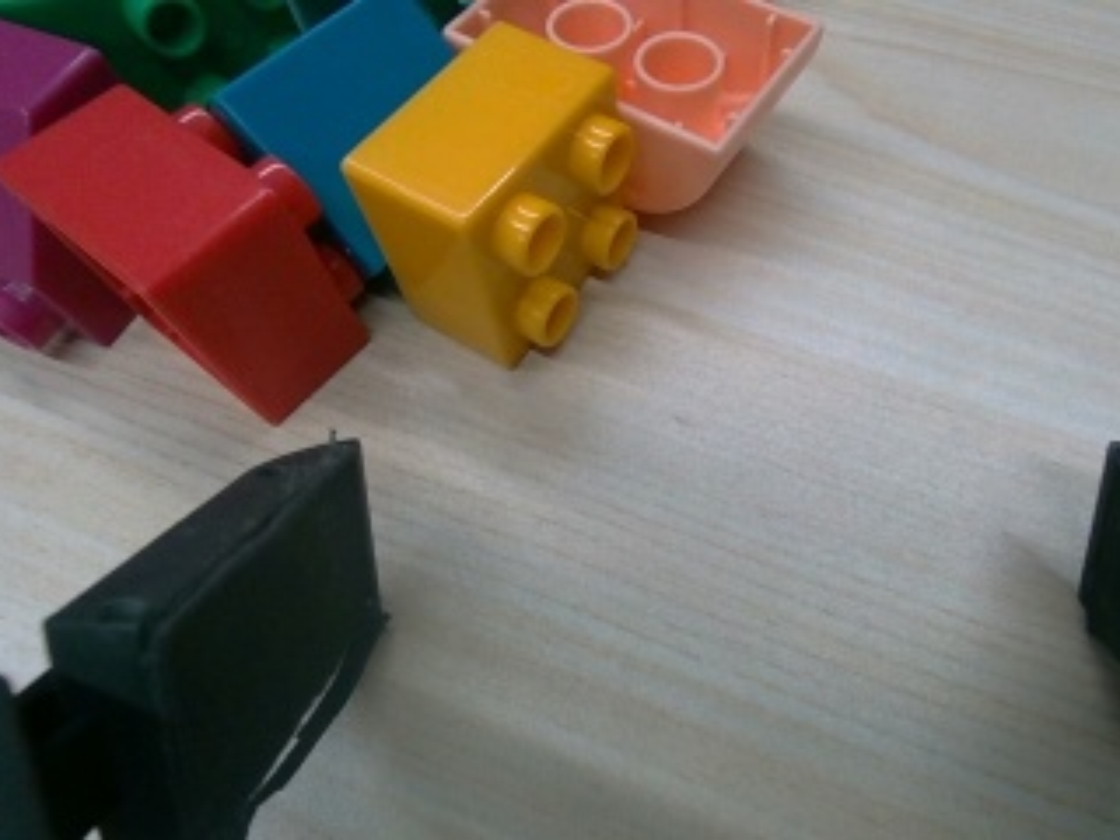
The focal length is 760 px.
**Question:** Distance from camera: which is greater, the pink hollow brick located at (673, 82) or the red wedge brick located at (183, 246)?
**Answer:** The pink hollow brick, by depth.

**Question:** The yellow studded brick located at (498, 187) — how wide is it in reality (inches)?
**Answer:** Best guess: 1.6 in.

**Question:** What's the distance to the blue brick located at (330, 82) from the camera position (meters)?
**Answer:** That's 0.102 m.

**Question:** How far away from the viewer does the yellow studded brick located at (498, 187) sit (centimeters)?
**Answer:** The depth is 8.8 cm.

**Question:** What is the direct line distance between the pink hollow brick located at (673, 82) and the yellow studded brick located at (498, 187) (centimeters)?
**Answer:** About 4.2 cm apart.

